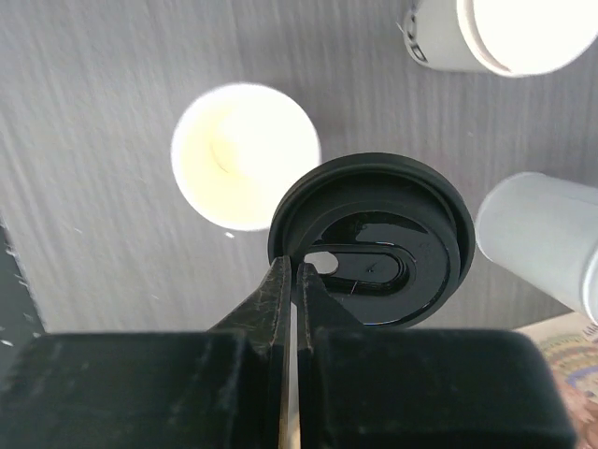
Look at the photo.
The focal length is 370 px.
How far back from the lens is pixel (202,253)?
Roughly 35.3 cm.
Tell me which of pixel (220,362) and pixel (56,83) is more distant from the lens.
Pixel (56,83).
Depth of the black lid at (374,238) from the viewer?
Roughly 13.8 cm.
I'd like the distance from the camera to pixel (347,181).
Roughly 13.8 cm.
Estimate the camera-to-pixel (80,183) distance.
Roughly 31.5 cm.
